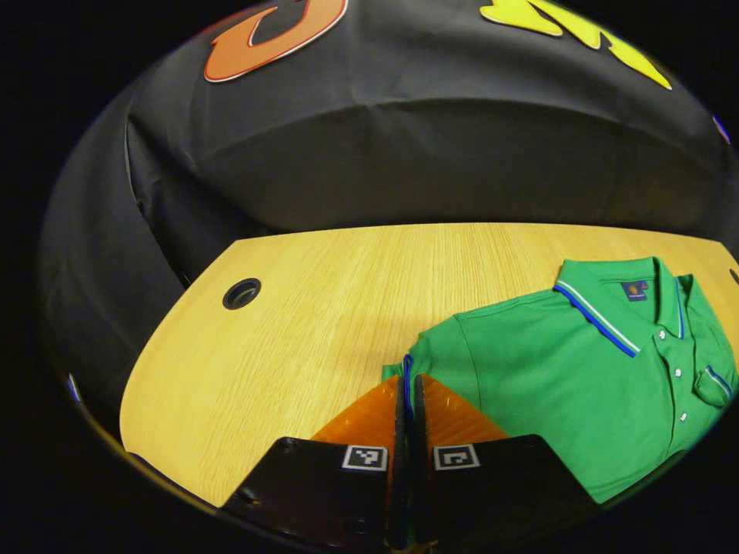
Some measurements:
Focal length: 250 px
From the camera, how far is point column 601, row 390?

About 0.094 m.

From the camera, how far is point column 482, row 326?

About 0.168 m.

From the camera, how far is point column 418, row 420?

About 0.089 m.

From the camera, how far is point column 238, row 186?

About 0.318 m.

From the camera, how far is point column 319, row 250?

About 0.308 m.

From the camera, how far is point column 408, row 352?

About 0.169 m.

